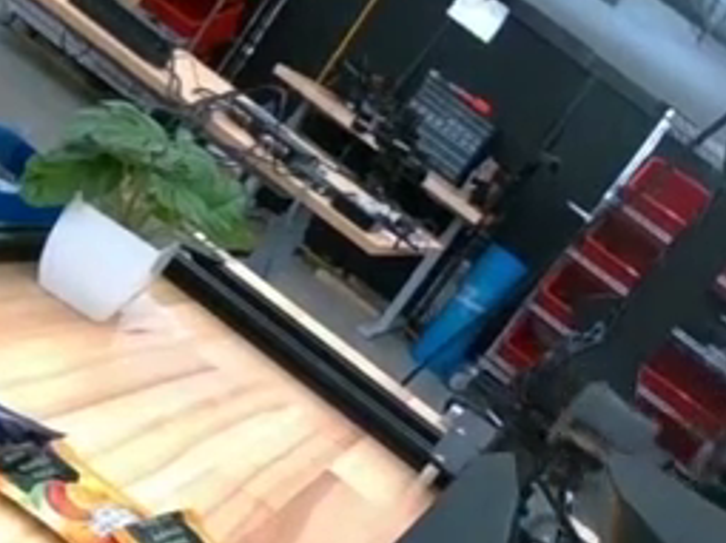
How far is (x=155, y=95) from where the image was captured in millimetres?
2176

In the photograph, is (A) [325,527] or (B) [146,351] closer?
(A) [325,527]

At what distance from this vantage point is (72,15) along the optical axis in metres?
2.24

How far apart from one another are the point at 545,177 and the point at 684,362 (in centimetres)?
116.2

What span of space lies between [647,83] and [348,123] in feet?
4.98

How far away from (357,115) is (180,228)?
409.4cm

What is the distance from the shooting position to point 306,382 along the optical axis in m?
0.79

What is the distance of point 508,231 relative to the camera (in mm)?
4664

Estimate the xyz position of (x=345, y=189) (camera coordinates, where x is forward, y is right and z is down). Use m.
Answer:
(2.355, -0.035, -0.204)

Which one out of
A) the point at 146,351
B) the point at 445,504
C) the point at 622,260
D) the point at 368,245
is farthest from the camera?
the point at 622,260

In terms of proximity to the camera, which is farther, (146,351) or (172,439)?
(146,351)

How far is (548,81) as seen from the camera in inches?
183.98

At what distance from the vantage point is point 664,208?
14.708ft

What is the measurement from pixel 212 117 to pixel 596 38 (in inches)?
119.94

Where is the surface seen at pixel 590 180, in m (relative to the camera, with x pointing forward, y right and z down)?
(4.583, 1.151, -0.458)

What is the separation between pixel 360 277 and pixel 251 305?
3839mm

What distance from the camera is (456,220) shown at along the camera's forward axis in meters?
4.51

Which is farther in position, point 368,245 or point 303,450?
point 368,245

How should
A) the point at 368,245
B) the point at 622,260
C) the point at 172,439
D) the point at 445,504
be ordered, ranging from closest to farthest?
the point at 445,504
the point at 172,439
the point at 368,245
the point at 622,260

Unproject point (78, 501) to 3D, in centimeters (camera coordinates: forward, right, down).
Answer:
(44.0, -13.1, 10.8)

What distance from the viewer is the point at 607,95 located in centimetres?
460.4

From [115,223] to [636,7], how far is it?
4.47 m

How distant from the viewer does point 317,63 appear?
497.2 centimetres
